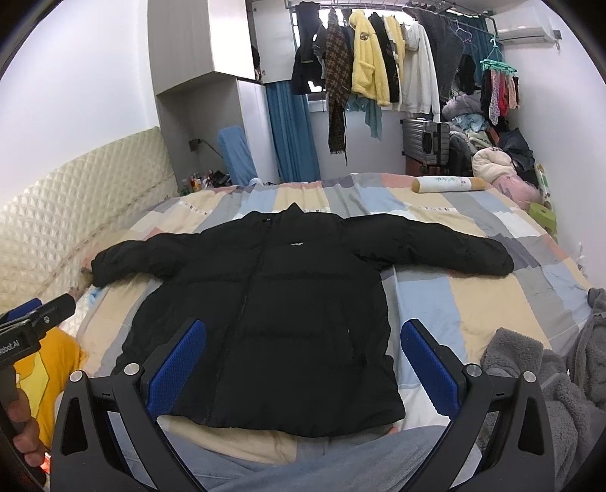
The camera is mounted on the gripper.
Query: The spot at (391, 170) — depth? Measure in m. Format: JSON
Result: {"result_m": 2.333}
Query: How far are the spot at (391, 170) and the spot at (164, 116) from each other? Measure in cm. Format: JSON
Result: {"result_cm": 224.7}
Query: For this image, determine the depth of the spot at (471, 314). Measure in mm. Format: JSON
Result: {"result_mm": 376}
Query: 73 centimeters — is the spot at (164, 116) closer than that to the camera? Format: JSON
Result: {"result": false}
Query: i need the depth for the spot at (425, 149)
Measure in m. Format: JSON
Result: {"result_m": 1.648}
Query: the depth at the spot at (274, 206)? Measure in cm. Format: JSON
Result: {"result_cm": 92.8}
